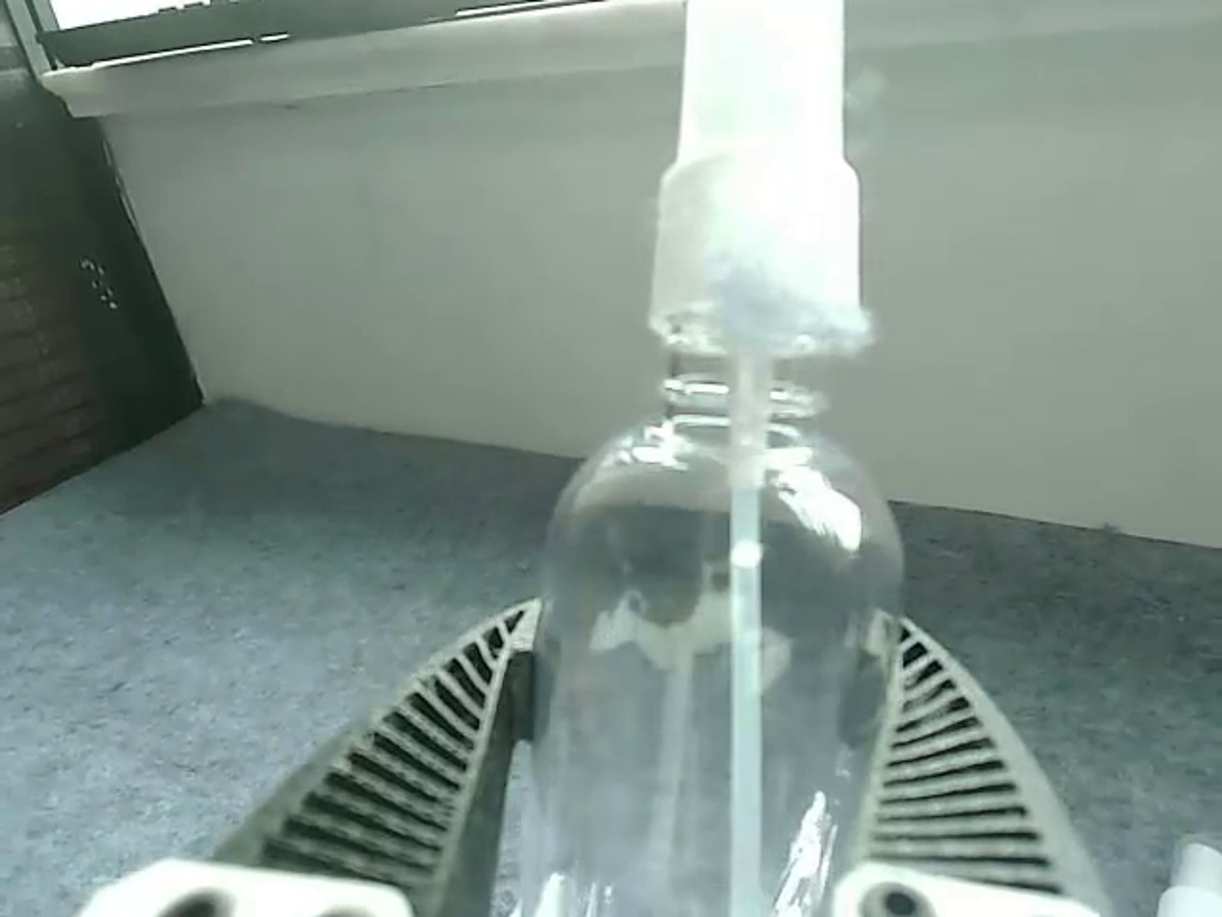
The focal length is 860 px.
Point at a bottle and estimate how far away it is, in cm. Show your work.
Position in the image: (631, 755)
Endpoints: (538, 631), (893, 653)
Span in the image = √((893 − 538)² + (653 − 631)²) = 356 px
Actual span ≈ 4.3 cm
Distance = focal length × actual span / span in the image = 860 × 4.3 / 356 = 10.4 cm
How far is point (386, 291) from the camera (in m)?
0.610
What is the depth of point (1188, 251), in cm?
37.6
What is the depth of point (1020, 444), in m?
0.453
